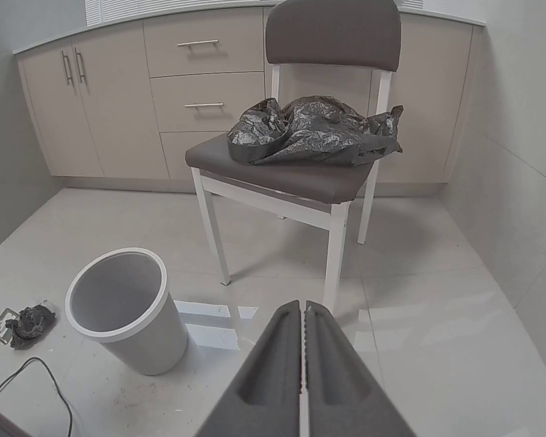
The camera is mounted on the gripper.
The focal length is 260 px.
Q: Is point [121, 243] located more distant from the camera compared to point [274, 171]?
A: Yes.
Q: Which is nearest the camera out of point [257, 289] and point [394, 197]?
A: Point [257, 289].
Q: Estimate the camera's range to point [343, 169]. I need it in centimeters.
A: ~42.4 centimetres.
